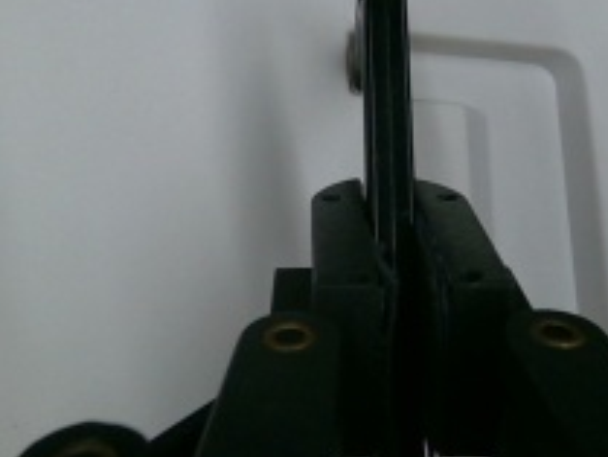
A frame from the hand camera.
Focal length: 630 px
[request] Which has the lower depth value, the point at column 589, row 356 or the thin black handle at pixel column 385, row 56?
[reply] the point at column 589, row 356
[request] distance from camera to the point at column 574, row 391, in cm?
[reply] 6.1 cm
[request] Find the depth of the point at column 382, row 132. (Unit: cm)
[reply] 9.7 cm
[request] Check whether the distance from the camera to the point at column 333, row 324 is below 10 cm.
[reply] yes
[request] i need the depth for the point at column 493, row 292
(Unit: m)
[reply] 0.075 m
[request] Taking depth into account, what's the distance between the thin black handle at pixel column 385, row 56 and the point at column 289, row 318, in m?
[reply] 0.048 m
